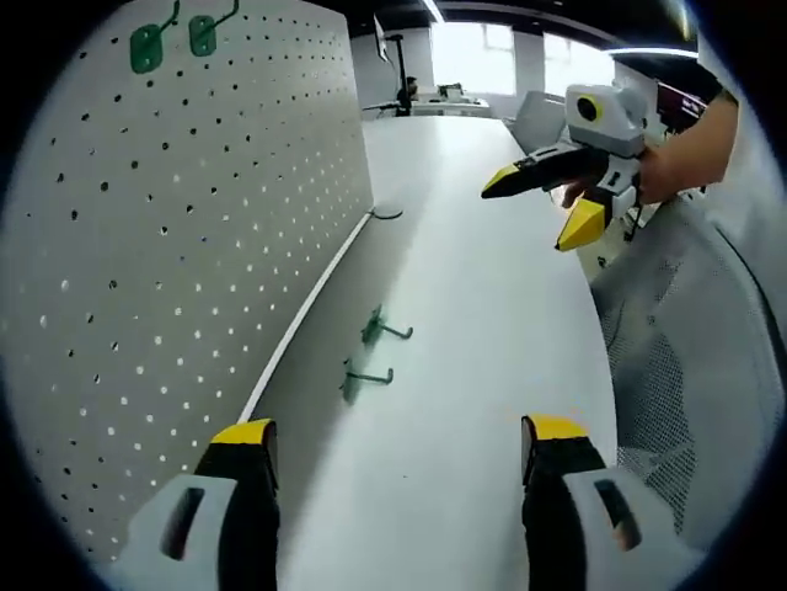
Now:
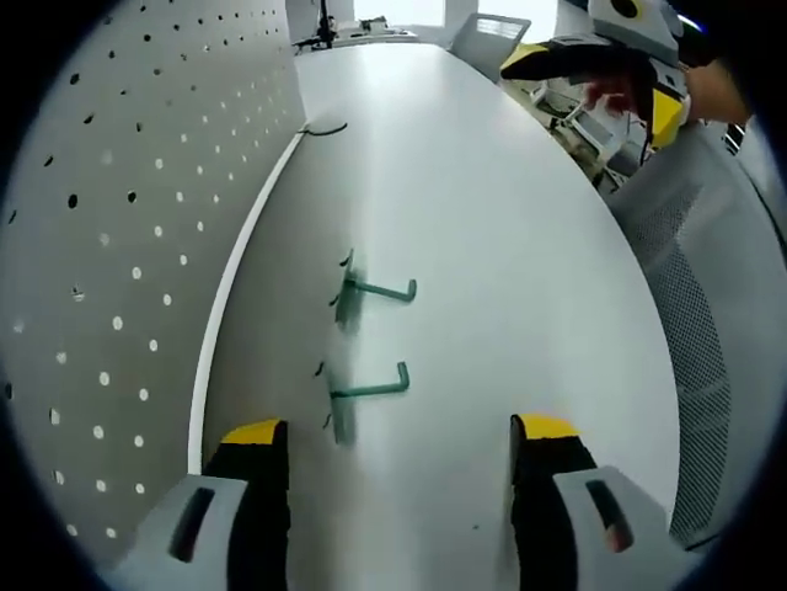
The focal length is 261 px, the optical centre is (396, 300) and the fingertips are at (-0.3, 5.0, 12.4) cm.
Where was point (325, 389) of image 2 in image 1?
[346, 372]
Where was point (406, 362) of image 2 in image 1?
[393, 369]
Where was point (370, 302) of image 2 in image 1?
[384, 336]
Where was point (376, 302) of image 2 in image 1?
[387, 336]
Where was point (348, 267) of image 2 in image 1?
[377, 314]
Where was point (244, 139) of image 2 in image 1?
[312, 205]
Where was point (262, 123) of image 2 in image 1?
[330, 192]
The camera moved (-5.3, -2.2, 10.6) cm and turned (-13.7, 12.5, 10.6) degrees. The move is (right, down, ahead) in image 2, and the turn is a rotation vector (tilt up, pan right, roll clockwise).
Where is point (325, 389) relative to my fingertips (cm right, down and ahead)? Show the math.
Same point in image 1: (346, 372)
Lens distortion: small
Corrected for the turn = (346, 372) rotated by (13.7, -12.5, -10.6) degrees = (296, 324)
Shift in y = 324 - 389 = -65 px
Pixels from centre = 324 - 300 = 24 px
Depth = (focal length * move down - pixels from centre * move ahead) / shift = (261 * (-2.2) - 24 * 10.6) / (-65) = (-574.2 - 254.4) / (-65) = -828.6 / (-65) = 12.7 cm
Right of the camera ≈ -3.7 cm
Down from the camera ≈ 4.6 cm
Offset = (right, down, depth) - fingertips = (-3.7, 4.6, 12.7) - (-0.3, 5.0, 12.4) = (-3.4, -0.4, 0.3) cm
Between the fingers? maybe
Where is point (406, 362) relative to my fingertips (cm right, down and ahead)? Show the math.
Same point in image 1: (393, 369)
Lens distortion: small
Corrected for the turn = (393, 369) rotated by (13.7, -12.5, -10.6) degrees = (343, 311)
Shift in x = 343 - 406 = -63 px
Pixels from centre = 343 - 396 = -53 px
Depth = (focal length * move right - pixels from centre * move ahead) / shift = (261 * (-5.3) - (-53) * 10.6) / (-63) = (-1383.3 - (-561.8)) / (-63) = -821.5 / (-63) = 13.0 cm
Right of the camera = (x - centre x) * depth / focal length = (406 - 396) * 13.0 / 261 = 0.5 cm
Down from the camera = (y - centre y) * depth / focal length = (362 - 300) * 13.0 / 261 = 3.1 cm
Offset = (right, down, depth) - fingertips = (0.5, 3.1, 13.0) - (-0.3, 5.0, 12.4) = (0.8, -1.9, 0.6) cm
Between the fingers? no
